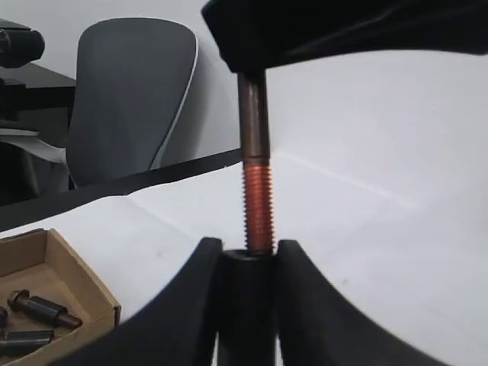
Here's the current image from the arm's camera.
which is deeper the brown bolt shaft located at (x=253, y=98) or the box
The box.
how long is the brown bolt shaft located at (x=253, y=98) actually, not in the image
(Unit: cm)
Roughly 5.3 cm.
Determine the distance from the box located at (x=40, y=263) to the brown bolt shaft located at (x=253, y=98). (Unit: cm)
Roughly 39.7 cm.
